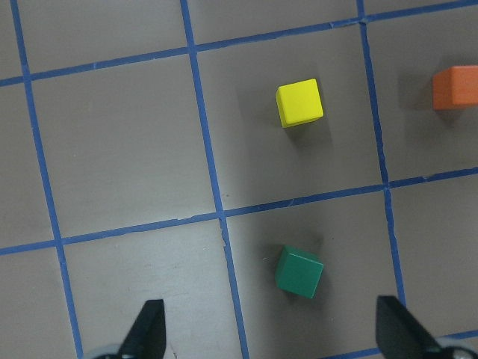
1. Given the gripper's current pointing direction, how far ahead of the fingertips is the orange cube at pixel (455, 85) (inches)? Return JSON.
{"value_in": 11.9}
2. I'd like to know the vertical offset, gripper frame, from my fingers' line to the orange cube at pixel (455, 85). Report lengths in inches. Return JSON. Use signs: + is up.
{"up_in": 5.9}
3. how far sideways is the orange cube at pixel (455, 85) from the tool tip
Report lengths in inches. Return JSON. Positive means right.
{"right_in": 10.5}
